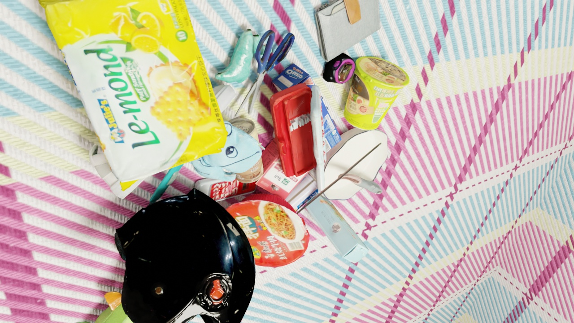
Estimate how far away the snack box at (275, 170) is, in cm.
85.1
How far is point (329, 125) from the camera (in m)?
0.767
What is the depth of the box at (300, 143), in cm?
72.8
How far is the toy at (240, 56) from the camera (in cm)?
66.1
